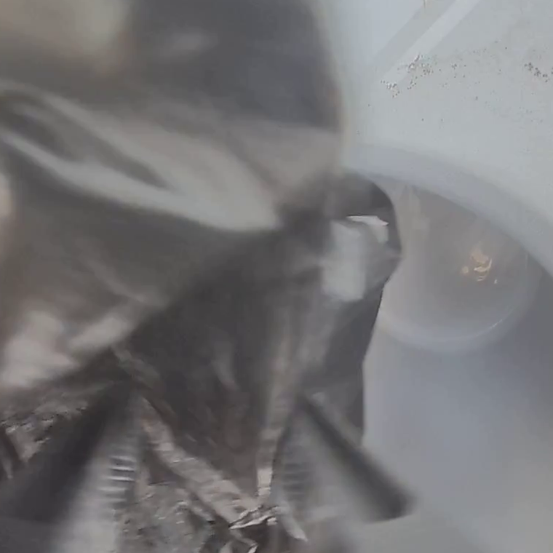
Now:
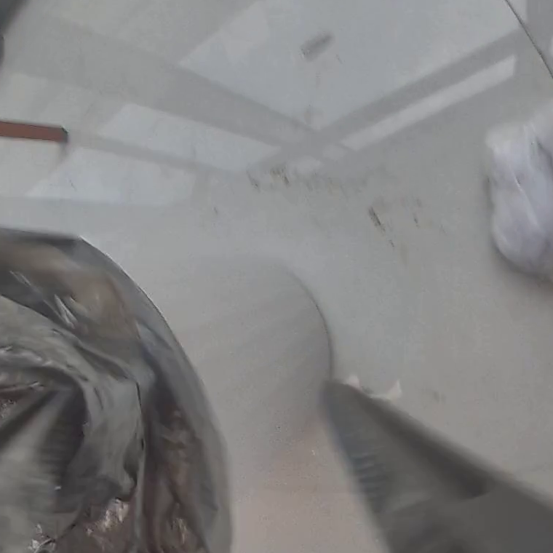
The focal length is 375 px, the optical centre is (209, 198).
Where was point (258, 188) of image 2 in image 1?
[399, 89]
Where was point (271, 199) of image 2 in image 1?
[417, 95]
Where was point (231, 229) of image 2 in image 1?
[383, 145]
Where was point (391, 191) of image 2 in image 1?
[539, 37]
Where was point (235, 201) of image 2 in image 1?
[378, 114]
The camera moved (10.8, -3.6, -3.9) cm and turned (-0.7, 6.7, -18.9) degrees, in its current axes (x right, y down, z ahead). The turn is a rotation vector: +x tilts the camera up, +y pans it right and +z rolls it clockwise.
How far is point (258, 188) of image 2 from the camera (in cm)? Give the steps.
Same point in image 1: (399, 89)
Lens distortion: too large to triangulate
Estimated depth ≈ 36.4 cm
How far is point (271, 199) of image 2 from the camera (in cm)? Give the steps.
Same point in image 1: (417, 95)
Lens distortion: too large to triangulate
Estimated depth ≈ 35.5 cm
